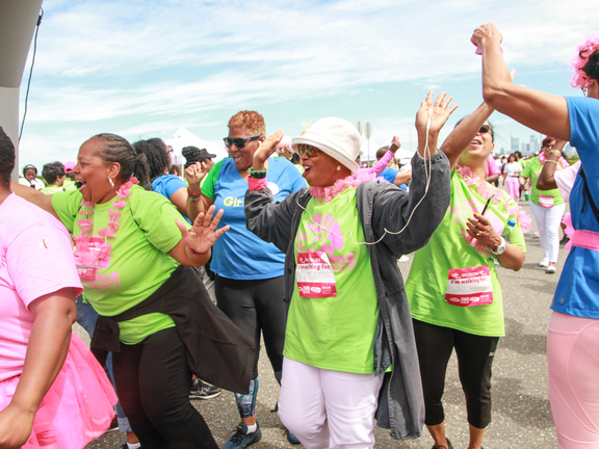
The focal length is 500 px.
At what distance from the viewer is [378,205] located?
2.18m

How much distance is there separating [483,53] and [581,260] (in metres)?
0.80

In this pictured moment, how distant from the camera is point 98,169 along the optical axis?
2560 millimetres

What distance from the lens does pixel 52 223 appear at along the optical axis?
172 centimetres

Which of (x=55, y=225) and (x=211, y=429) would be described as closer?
(x=55, y=225)

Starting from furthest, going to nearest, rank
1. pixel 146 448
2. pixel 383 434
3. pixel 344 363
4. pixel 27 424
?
pixel 383 434
pixel 146 448
pixel 344 363
pixel 27 424

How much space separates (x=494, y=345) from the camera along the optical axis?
2.70 m

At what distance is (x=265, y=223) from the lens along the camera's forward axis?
2.64 m

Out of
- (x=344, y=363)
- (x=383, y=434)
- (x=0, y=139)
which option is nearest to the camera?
(x=0, y=139)

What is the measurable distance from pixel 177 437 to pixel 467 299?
1.62m

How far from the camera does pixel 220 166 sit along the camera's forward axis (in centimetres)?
361

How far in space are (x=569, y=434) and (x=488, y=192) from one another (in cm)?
142

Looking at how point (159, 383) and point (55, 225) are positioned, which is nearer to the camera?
point (55, 225)

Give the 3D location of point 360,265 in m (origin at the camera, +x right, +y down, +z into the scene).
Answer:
(0.27, 0.18, 2.22)

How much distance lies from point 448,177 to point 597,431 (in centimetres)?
103

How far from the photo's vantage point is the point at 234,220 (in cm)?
340

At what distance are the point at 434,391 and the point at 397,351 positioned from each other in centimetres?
73

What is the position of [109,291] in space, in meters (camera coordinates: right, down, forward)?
(-0.93, 0.33, 2.45)

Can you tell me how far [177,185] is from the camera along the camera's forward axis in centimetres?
415

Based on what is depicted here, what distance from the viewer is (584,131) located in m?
1.57

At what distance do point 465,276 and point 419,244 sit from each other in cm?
79

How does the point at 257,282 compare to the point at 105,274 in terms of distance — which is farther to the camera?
the point at 257,282

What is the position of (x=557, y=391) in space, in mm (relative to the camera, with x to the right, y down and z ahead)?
(934, 603, 1802)
